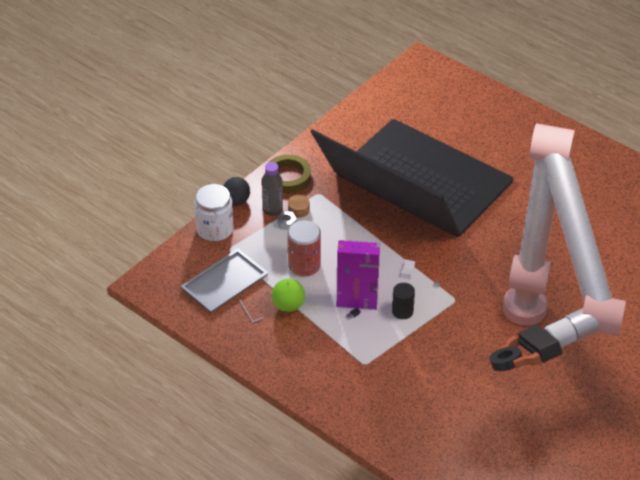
- So which is further, the surface at (17, 370) or the tray seen at (224, 281)?
1. the surface at (17, 370)
2. the tray seen at (224, 281)
- 1
- From the camera, how far is the ball seen at (238, 190)?
1. 344 centimetres
2. 184 centimetres
- 1
- How much distance lies between the tray seen at (224, 281) and the ball seen at (238, 190), point to point?
1. 11 centimetres
2. 24 centimetres
- 2
- please estimate depth for the surface at (463, 113)
1. 187 centimetres
2. 371 centimetres
- 2
- The bottle seen at (272, 190) to the surface at (552, 133), how far?
1. 121 centimetres
2. 42 centimetres
3. 25 centimetres
4. 72 centimetres
- 4
- closest to cam between the surface at (575, 144) and the surface at (552, 133)?
1. the surface at (575, 144)
2. the surface at (552, 133)
- 2
